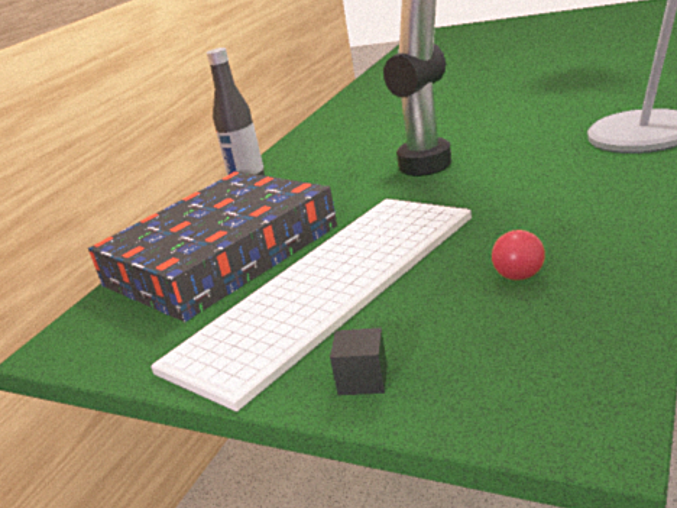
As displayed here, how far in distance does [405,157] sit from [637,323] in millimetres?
491

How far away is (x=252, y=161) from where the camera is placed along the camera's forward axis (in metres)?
1.119

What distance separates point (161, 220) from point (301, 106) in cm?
102.9

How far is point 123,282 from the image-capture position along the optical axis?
2.941 ft

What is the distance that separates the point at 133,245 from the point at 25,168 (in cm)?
32.3

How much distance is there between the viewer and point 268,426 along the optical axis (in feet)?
2.084

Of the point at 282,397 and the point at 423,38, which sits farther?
the point at 423,38

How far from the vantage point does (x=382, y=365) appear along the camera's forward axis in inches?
25.69

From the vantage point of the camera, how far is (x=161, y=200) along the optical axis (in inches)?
55.31

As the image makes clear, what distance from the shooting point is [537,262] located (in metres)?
0.763

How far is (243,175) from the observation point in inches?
42.10

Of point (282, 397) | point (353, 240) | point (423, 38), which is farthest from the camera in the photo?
point (423, 38)

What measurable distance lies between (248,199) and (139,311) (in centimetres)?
22.3

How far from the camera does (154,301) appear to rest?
2.815 ft

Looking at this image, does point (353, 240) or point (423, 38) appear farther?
point (423, 38)

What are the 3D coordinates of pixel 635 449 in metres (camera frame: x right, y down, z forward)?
(0.219, 0.146, 0.548)

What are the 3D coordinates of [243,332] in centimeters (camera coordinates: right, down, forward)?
(-10.2, 8.4, 75.2)
